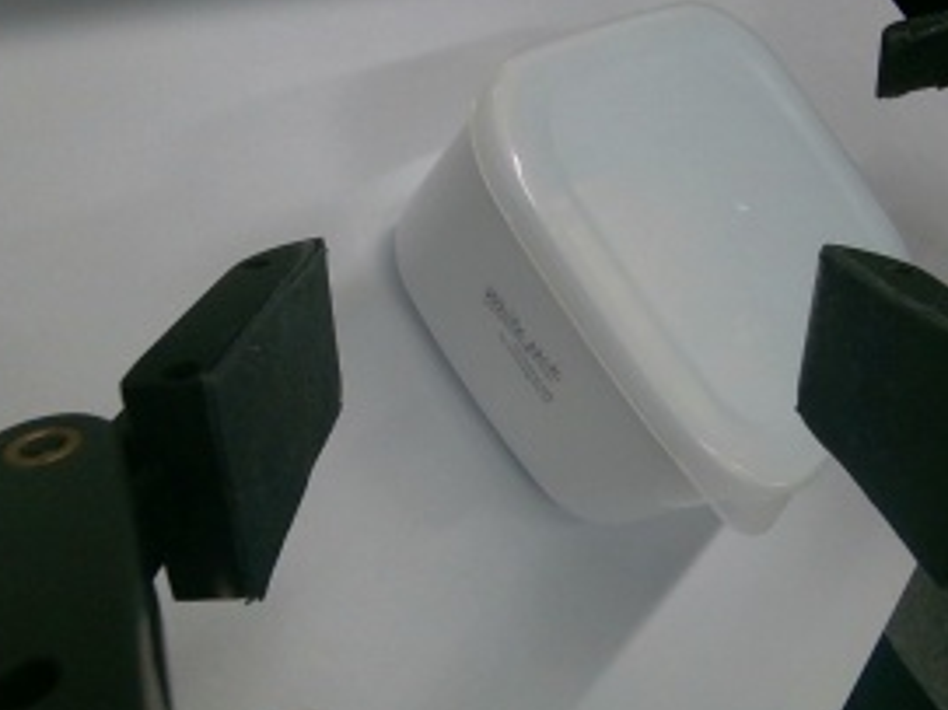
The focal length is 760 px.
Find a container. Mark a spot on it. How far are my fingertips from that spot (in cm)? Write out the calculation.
Where the fingertips would meet: at (554, 282), depth: about 10.8 cm
Container: at (655, 211), depth: about 16.8 cm
Ahead = object depth - fingertip depth = 16.8 - 10.8 = 6.0 cm
Right of the fingertips: about 2.5 cm
Down from the fingertips: about -1.8 cm
Distance = sqrt(ahead^2 + right^2 + down^2) = sqrt(6.0^2 + 2.5^2 + (-1.8)^2) = 6.7 cm
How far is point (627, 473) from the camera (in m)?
0.171
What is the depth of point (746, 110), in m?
0.207
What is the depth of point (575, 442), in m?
0.177
